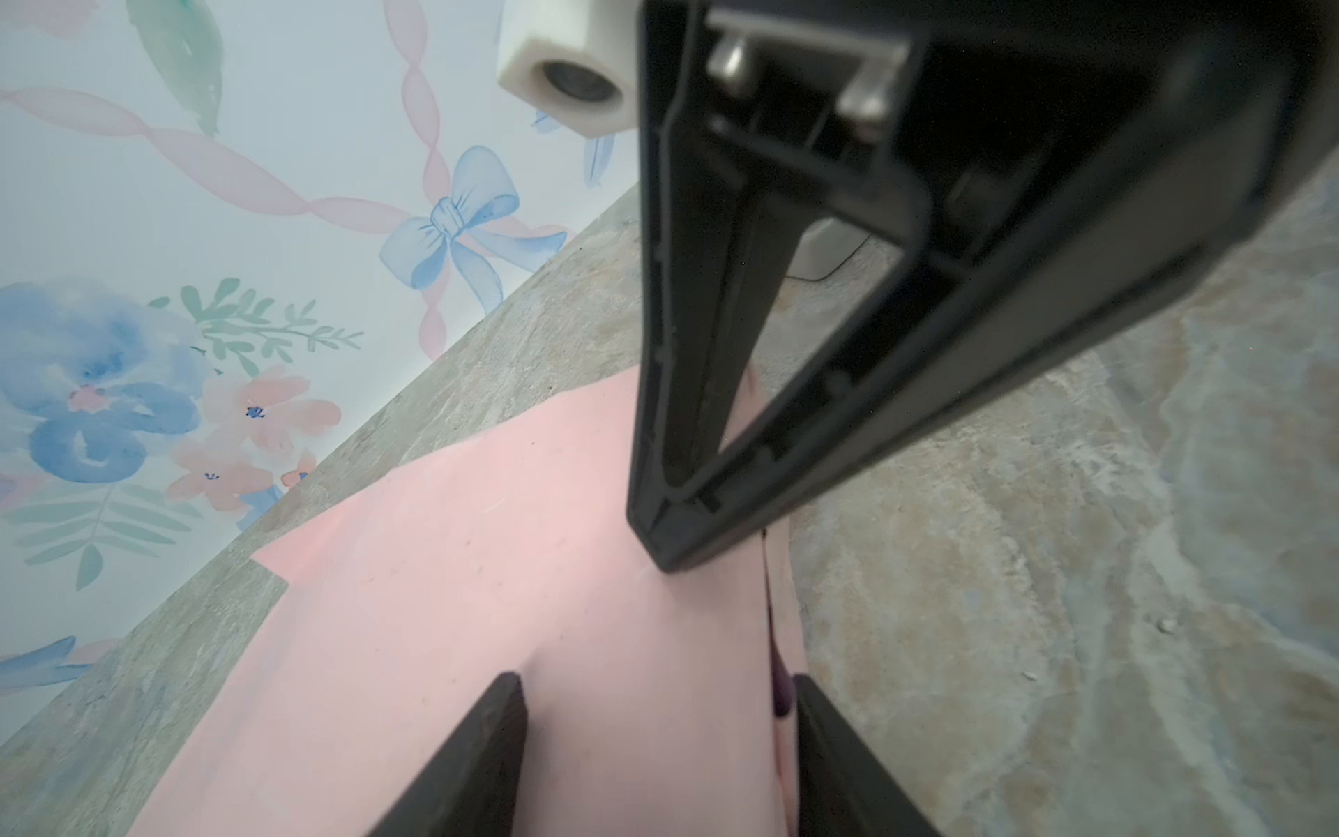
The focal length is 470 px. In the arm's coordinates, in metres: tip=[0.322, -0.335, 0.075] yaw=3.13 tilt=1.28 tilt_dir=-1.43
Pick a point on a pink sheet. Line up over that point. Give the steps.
Pink sheet: at (481, 568)
Going straight down, the gripper lands at: (661, 690)
Gap right in the picture ≈ -0.045 m
Gap up in the picture ≈ 0.030 m
Picture right, in the arm's axes = (cos(yaw), sin(yaw)) = (cos(3.13), sin(3.13)) = (-1.000, 0.012)
Picture up, in the arm's axes = (-sin(yaw), cos(yaw)) = (-0.012, -1.000)
Move = gap right * picture right + gap up * picture up = -0.045 * (-1.000, 0.012) + 0.030 * (-0.012, -1.000) = (0.045, -0.031) m
New position = tip + move = (0.322, -0.335) + (0.045, -0.031) = (0.367, -0.366) m
Distance to move = sqrt(0.045^2 + (-0.031)^2) = 0.055 m
Lined up already (within 0.02 m)? 0.055 >= 0.02, so no
